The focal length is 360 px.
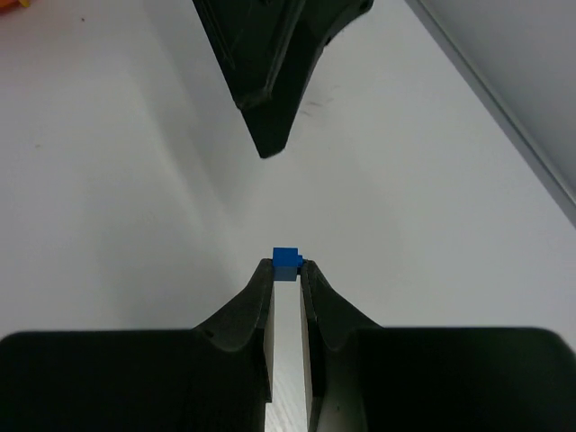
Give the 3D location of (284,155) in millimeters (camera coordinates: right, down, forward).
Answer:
(-10, -67, 364)

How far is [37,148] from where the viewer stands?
1.038ft

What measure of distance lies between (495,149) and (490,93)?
104 millimetres

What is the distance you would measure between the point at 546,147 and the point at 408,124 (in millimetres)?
205

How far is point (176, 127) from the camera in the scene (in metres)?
0.351

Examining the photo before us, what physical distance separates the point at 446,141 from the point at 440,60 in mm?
128

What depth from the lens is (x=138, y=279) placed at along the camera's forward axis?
29.4 centimetres

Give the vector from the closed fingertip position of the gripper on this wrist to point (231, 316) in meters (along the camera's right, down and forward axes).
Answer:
(-0.013, 0.003, -0.059)

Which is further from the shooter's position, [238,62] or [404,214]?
[404,214]

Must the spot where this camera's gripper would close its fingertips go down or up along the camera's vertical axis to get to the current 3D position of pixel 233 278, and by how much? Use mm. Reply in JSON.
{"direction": "down", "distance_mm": 29}

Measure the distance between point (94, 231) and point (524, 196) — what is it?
1.483 feet

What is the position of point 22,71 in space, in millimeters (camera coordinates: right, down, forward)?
(-265, -145, 341)

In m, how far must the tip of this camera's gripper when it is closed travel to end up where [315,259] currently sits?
0.183

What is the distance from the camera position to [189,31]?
39.8 cm

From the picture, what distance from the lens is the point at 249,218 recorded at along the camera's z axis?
1.090 ft

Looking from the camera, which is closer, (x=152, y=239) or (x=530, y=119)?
(x=152, y=239)

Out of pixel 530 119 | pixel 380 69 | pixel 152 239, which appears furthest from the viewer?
pixel 530 119

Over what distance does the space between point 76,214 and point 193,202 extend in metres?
0.099

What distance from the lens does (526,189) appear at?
411 millimetres

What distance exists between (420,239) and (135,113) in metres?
0.312

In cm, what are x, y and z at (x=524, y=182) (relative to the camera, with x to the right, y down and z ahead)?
(27.2, -4.5, 41.5)

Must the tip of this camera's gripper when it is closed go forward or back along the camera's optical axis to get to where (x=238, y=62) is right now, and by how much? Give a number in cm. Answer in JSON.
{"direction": "back", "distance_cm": 2.4}

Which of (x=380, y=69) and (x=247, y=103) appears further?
(x=380, y=69)

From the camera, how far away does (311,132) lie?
0.381 metres

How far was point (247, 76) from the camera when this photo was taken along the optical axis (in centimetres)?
12.5

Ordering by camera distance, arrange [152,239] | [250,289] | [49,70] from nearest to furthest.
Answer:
[250,289]
[152,239]
[49,70]

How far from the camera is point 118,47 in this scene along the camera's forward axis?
372mm
